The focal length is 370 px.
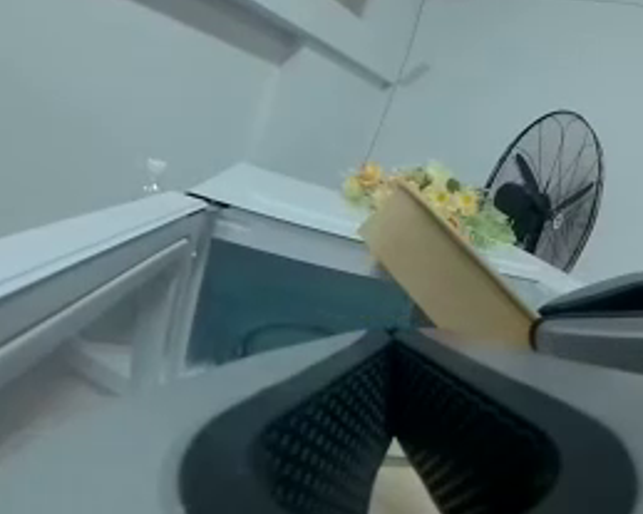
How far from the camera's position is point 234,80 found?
53.58 inches

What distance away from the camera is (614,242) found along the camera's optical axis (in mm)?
1299

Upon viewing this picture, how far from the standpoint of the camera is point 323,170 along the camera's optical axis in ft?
5.877

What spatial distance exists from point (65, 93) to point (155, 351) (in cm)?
110.5

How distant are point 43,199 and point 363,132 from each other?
143.9 centimetres

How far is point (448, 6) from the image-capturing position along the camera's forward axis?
161.1 cm

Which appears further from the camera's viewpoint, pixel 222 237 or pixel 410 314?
pixel 410 314

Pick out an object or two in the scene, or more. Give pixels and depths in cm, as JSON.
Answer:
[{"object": "container", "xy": [445, 264], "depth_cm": 21.2}]

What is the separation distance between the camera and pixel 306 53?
1426mm

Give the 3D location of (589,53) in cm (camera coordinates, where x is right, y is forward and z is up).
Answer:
(119.0, 122.3, 84.9)

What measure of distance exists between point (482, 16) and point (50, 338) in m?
2.050

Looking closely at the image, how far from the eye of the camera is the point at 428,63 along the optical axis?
5.648 ft

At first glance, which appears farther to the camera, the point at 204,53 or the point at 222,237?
the point at 204,53

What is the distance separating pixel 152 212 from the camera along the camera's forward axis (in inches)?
9.24

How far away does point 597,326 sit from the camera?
163mm

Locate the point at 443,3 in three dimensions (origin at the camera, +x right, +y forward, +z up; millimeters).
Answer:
(639, 1624, 1346)

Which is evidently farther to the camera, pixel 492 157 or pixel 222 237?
pixel 492 157

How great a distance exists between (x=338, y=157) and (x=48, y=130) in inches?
49.06
